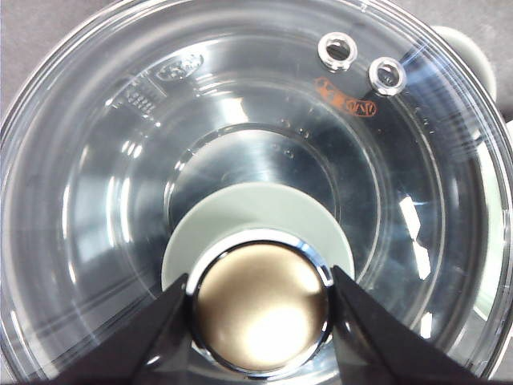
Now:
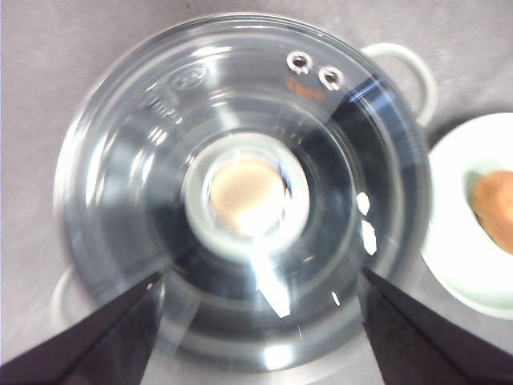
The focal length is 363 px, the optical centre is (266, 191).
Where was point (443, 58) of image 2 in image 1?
[488, 35]
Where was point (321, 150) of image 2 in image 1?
[343, 153]
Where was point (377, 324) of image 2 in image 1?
on the gripper
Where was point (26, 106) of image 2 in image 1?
out of view
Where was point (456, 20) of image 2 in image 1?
out of view
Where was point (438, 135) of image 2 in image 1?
hidden
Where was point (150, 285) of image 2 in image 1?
on the gripper
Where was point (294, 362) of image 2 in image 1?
out of view
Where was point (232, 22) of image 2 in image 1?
out of view
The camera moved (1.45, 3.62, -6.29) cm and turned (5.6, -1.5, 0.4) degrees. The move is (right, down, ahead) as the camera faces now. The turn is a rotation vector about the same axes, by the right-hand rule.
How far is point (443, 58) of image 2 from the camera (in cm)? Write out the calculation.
In image 1: (488, 35)
Lens distortion: small
Without the rotation = (488, 35) rotated by (-5.6, 1.5, -0.4) degrees = (492, 72)
Disparity in x = 492 − 443 = 49 px
Pixels from centre = 492 − 266 = 226 px
Depth = (focal length × move right − pixels from centre × move ahead) ÷ disparity = (363 × 1.45 − 226 × (-6.29)) ÷ 49 = (526.35 − (-1421.54)) ÷ 49 = 1947.89 ÷ 49 = 39.8 cm
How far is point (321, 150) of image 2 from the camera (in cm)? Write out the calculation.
In image 1: (343, 153)
Lens distortion: small
Without the rotation = (343, 153) rotated by (-5.6, 1.5, -0.4) degrees = (352, 188)
Disparity in y = 188 − 150 = 38 px
Pixels from centre = 188 − 191 = -3 px
Depth = (focal length × move down − pixels from centre × move ahead) ÷ disparity = (363 × 3.62 − (-3) × (-6.29)) ÷ 38 = (1314.06 − 18.87) ÷ 38 = 1295.19 ÷ 38 = 34.1 cm
